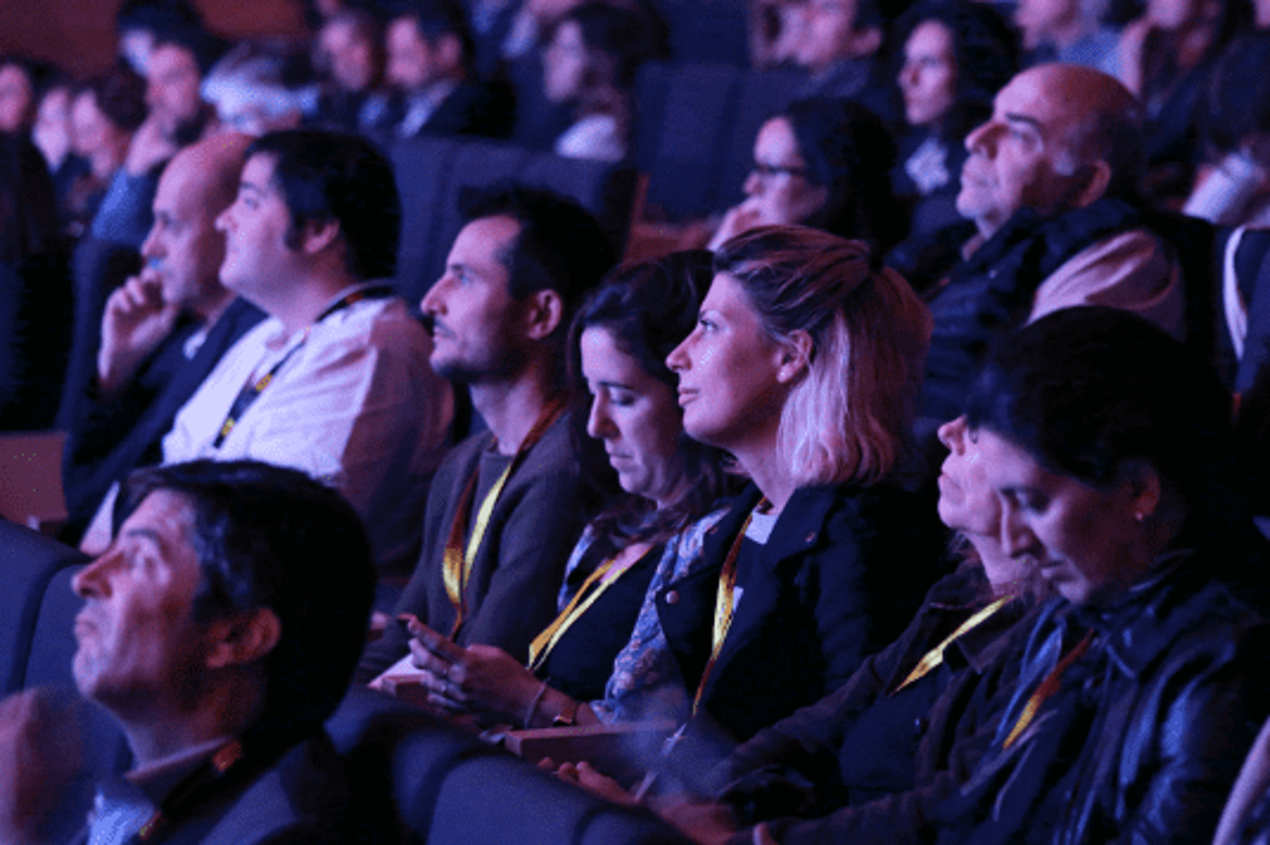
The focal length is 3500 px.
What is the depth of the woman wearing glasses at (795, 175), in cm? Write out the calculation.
Edge pixels: (718, 227), (903, 227)
Real size ~ 30.5 cm
Apparent size = 903 - 718 = 185 px
Depth = focal length * real size / apparent size = 3500 * 30.5 / 185 = 577.0 cm
